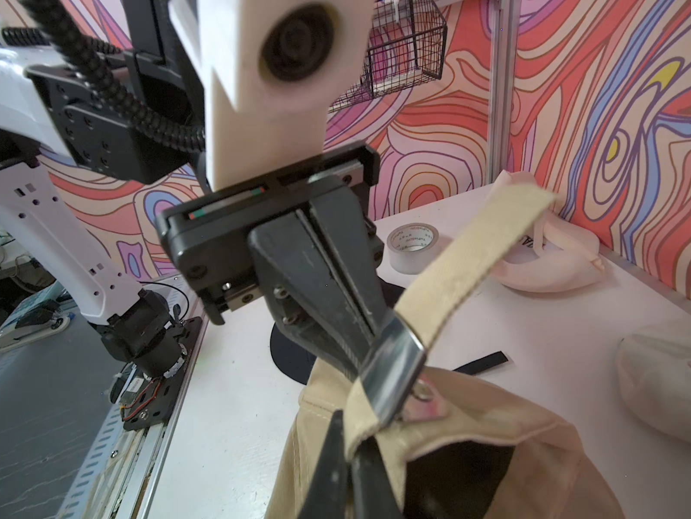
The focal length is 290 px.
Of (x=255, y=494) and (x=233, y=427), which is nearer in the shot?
(x=255, y=494)

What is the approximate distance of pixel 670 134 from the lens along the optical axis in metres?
0.366

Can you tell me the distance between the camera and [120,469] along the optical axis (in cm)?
39.9

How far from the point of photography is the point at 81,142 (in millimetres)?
192

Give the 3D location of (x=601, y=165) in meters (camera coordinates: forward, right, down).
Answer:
(0.467, 0.423, -0.144)

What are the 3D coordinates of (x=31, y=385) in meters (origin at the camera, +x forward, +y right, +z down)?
(0.574, -0.605, 0.226)

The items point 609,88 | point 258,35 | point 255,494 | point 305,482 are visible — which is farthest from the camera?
point 609,88

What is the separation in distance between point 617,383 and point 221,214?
0.440 meters

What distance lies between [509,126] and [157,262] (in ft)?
2.991

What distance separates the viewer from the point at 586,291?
1.361 ft

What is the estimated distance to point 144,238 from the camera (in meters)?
0.715

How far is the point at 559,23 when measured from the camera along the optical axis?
0.479 metres

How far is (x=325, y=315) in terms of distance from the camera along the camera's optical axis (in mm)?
101

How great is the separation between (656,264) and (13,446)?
1.023 m

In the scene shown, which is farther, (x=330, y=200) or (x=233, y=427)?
(x=233, y=427)

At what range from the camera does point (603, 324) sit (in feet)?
1.223

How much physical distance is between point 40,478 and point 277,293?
56.6 cm
